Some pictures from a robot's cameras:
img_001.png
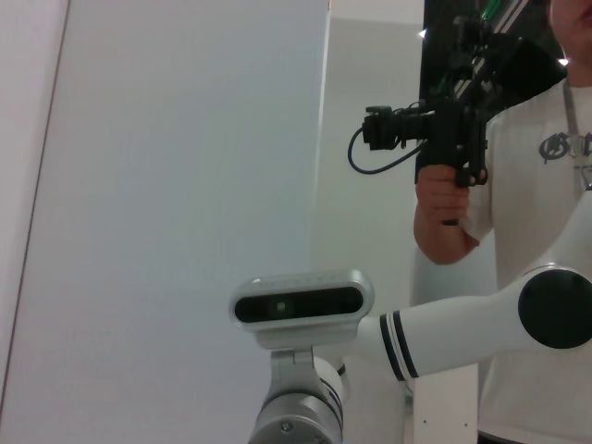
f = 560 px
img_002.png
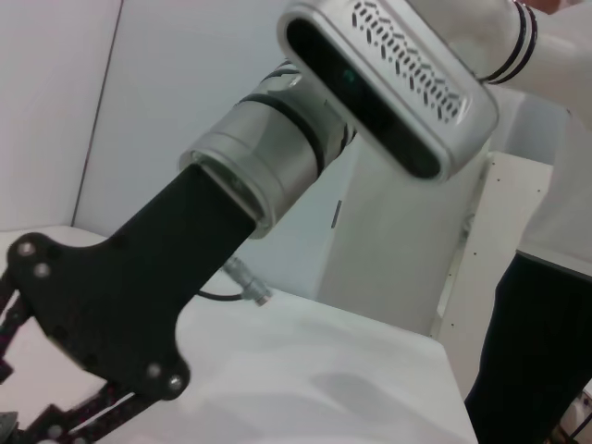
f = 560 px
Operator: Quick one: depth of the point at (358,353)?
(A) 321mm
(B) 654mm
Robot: B
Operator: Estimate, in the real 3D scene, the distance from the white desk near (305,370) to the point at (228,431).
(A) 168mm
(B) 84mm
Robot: A
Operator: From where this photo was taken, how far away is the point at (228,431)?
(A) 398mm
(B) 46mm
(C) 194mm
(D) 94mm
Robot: A
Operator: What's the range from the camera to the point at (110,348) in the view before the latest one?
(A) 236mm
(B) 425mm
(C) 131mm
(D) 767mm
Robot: D
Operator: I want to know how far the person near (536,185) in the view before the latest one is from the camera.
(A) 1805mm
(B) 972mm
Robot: B
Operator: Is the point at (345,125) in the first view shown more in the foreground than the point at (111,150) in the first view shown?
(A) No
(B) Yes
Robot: A
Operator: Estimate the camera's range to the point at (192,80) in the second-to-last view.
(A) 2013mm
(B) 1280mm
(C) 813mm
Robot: C
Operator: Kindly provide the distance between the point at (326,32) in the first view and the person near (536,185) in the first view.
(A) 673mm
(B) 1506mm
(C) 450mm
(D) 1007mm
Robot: C
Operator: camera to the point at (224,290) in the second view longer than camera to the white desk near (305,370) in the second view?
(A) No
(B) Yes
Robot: B
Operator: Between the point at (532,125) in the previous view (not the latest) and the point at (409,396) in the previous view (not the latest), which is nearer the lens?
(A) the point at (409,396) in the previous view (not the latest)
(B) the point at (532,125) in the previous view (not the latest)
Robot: B
